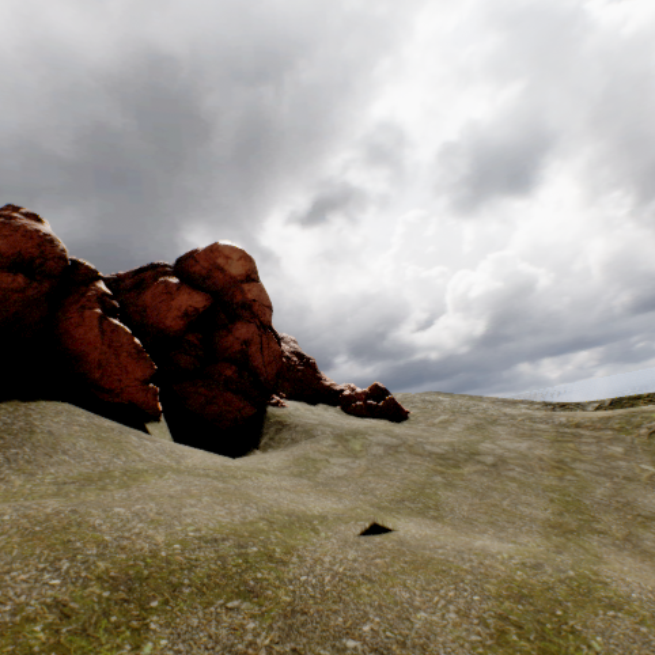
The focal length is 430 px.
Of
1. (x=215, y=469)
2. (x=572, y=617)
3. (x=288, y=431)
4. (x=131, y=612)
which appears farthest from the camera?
(x=288, y=431)

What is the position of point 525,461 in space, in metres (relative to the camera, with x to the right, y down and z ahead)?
(6.81, 4.75, 15.27)

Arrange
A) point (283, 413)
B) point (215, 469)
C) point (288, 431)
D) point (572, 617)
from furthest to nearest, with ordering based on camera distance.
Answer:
point (283, 413), point (288, 431), point (215, 469), point (572, 617)

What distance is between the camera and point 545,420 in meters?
37.1

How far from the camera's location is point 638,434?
31.8 metres

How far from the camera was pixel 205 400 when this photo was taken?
51.8ft

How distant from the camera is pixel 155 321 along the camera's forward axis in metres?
18.7

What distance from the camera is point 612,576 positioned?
6.20 m

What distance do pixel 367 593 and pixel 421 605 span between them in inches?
23.4

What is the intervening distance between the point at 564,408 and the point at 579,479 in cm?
4955

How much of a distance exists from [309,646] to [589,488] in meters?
12.8

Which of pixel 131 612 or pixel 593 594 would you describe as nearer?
pixel 131 612

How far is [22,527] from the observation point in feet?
14.8

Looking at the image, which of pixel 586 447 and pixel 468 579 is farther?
pixel 586 447

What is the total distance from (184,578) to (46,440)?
16.5 ft

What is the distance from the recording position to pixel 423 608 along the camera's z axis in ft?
14.8

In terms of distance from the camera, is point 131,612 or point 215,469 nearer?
point 131,612

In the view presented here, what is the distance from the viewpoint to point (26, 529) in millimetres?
4500

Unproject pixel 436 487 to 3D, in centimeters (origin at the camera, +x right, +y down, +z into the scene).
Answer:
(295, 444, 1182)

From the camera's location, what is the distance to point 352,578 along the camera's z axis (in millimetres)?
4782

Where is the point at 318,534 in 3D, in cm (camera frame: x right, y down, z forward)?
(-14, 293, 589)

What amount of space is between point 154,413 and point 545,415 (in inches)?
1483

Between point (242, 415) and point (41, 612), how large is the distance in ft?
41.8
